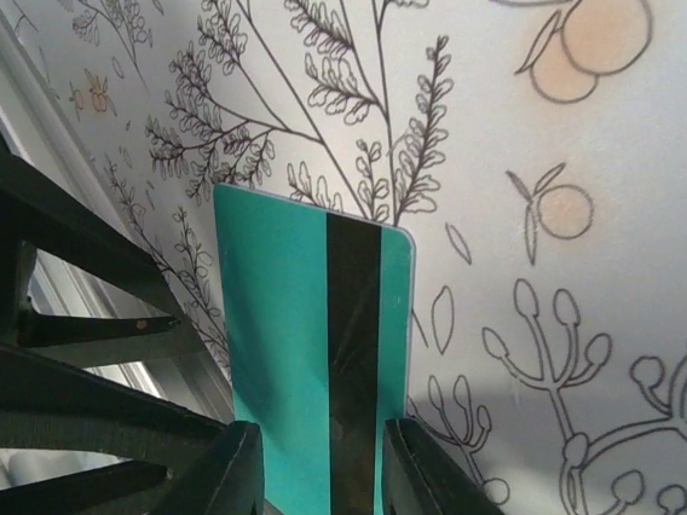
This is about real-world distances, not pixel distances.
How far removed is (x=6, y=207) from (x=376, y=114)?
0.103 m

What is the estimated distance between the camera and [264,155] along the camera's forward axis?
0.101 meters

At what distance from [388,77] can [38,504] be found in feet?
0.363

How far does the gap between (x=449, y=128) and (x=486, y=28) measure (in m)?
0.013

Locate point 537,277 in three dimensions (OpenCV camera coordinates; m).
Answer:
(0.025, 0.003, 0.069)

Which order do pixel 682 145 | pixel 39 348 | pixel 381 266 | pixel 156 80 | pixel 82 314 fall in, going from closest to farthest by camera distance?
pixel 682 145, pixel 381 266, pixel 156 80, pixel 39 348, pixel 82 314

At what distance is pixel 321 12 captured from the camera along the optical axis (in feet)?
0.267

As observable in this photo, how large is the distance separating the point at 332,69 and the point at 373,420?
6.4cm

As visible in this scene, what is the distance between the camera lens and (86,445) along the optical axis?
0.096m

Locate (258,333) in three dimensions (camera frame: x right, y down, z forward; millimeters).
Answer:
(-20, 17, 119)

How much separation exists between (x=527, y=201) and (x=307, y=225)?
0.042 m

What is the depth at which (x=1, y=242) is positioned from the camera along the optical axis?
13.2 cm

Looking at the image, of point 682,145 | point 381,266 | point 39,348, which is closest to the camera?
point 682,145

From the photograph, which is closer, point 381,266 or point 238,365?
point 381,266

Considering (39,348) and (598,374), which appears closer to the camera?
(598,374)

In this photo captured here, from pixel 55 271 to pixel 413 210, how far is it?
172 mm

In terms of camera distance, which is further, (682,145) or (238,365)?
(238,365)

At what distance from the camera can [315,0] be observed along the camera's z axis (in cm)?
8.1

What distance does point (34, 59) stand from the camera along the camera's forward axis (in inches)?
6.66

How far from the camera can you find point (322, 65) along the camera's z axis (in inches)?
3.32

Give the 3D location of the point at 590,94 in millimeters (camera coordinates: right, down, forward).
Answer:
(28, -18, 59)

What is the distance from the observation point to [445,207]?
7.6 cm

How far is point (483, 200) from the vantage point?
2.82 inches
